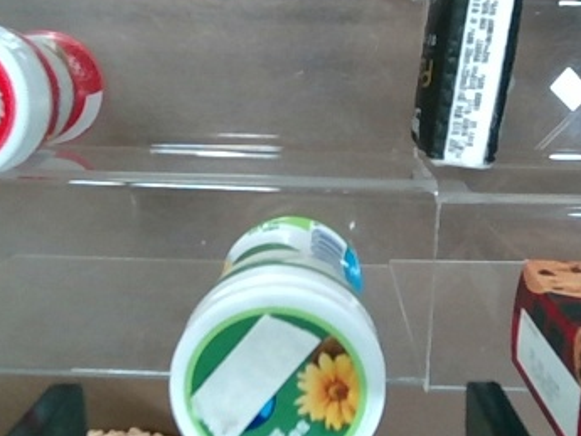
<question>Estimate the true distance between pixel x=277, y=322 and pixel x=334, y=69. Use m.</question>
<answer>0.234 meters</answer>
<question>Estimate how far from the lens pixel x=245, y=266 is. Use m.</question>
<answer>0.183 meters</answer>
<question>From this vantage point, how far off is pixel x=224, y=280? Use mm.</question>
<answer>178 millimeters</answer>
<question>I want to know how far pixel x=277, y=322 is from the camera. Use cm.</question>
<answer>16.4 centimeters</answer>
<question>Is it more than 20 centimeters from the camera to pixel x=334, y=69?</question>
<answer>yes</answer>
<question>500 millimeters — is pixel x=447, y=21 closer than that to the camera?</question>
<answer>yes</answer>
